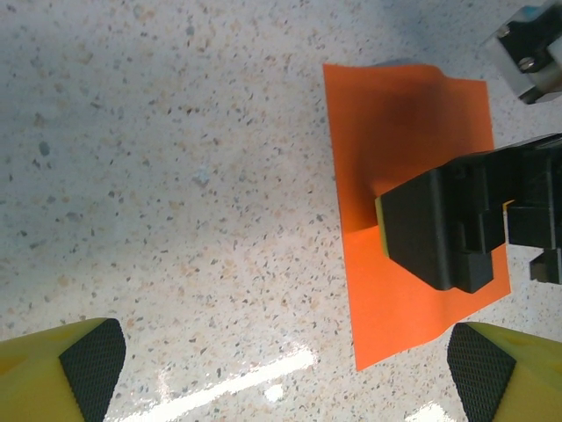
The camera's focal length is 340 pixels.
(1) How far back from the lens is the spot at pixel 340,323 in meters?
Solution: Estimated at 0.205 m.
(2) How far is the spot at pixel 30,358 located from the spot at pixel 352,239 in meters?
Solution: Around 0.173 m.
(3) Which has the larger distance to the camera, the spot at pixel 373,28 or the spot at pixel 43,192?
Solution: The farther one is the spot at pixel 373,28.
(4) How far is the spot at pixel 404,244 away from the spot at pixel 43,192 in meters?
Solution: That's roughly 0.168 m.
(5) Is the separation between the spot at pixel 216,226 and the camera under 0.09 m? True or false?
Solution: false
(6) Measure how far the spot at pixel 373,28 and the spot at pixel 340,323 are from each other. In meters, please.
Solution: Around 0.193 m, point to point.
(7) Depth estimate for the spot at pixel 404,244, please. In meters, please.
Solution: 0.181 m from the camera.
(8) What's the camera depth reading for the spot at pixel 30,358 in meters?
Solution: It's 0.069 m away.
